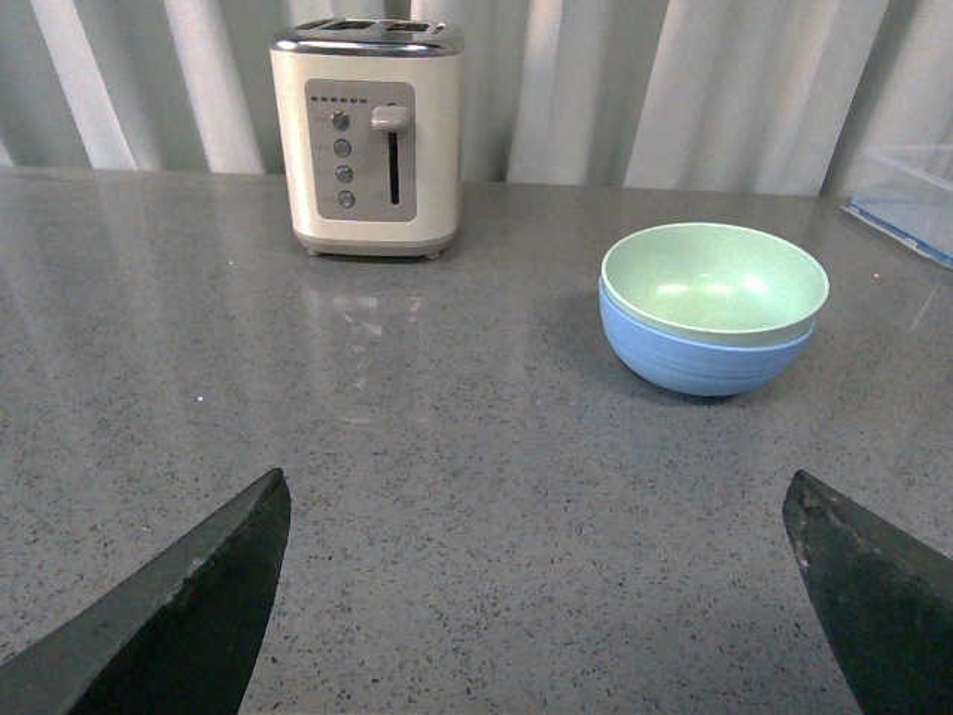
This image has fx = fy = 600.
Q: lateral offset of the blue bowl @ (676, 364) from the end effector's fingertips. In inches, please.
4.3 inches to the right.
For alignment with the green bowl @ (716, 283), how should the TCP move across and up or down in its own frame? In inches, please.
6.7 inches to the right and 3.8 inches down.
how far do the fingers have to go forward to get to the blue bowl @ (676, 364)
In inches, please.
~9.0 inches.
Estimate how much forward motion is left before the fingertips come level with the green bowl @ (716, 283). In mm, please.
~331 millimeters.
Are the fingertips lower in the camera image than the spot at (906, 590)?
No.
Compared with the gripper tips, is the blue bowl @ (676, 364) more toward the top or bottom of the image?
Top.
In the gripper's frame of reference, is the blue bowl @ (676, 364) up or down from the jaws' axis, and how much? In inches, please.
4.2 inches down.
